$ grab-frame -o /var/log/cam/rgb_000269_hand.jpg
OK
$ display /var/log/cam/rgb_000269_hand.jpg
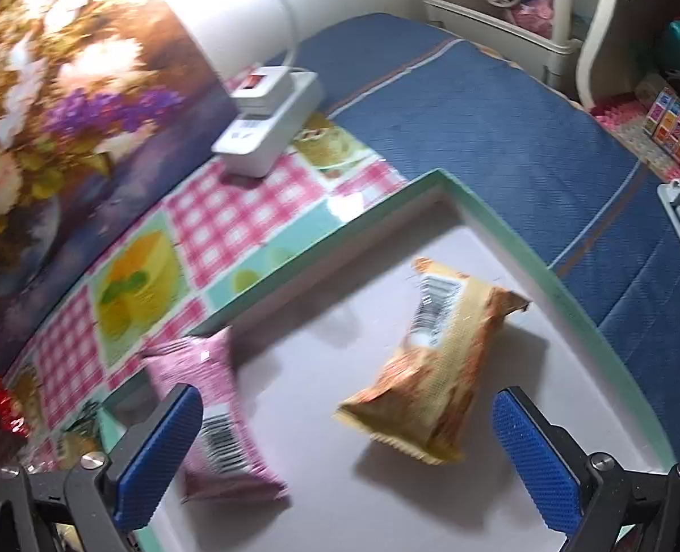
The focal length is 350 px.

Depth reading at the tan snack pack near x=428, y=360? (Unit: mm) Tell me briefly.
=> It's roughly 143mm from the lens.
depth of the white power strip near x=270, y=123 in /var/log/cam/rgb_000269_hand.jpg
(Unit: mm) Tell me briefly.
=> 266mm from the camera.
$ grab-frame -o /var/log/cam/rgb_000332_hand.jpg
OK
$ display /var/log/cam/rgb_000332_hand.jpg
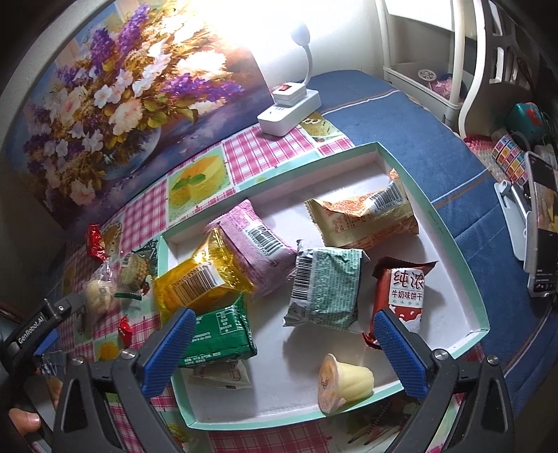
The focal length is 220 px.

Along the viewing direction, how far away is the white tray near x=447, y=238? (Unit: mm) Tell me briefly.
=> Close to 154mm.
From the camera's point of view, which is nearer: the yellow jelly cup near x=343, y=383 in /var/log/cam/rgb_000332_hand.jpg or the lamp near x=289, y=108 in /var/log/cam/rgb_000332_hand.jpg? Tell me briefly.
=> The nearer one is the yellow jelly cup.
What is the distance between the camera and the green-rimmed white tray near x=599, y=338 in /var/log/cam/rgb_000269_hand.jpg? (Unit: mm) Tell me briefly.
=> Around 137mm.
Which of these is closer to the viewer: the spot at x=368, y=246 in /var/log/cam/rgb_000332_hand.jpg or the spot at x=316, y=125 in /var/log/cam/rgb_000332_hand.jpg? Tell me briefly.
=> Looks like the spot at x=368, y=246 in /var/log/cam/rgb_000332_hand.jpg.
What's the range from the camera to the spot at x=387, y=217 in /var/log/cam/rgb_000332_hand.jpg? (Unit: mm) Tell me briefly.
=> The depth is 163mm.
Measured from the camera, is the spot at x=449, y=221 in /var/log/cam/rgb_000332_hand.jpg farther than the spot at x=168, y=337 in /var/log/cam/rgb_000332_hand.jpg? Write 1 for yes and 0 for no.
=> 1
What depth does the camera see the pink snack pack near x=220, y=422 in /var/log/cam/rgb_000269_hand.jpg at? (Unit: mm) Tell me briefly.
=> 167mm.
